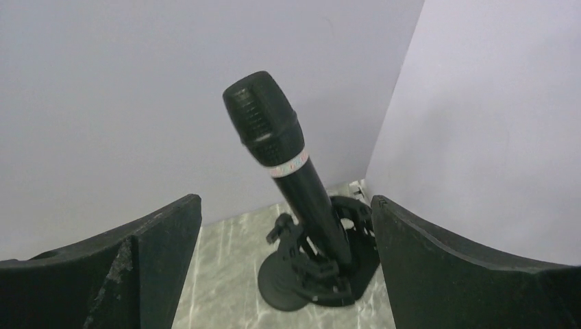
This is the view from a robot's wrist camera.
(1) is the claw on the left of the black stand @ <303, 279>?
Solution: yes
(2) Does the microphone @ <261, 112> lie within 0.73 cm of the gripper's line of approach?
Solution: no
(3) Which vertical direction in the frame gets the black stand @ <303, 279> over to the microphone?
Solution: up
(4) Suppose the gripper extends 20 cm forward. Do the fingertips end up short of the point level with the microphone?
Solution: no
